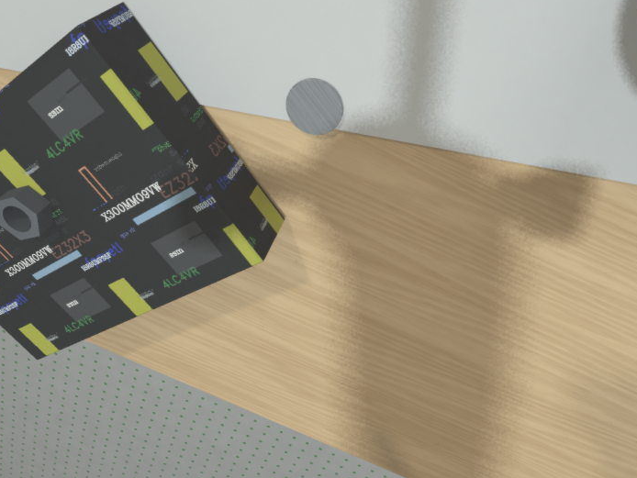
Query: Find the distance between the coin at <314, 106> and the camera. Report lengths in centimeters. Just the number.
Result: 24.0
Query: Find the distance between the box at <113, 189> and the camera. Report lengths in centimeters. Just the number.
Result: 24.5
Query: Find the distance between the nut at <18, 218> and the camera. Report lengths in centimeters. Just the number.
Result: 26.1
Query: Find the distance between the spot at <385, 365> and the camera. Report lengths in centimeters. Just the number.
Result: 31.7
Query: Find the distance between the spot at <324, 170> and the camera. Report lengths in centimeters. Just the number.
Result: 25.9
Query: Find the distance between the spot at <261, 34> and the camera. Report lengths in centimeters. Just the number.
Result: 23.0
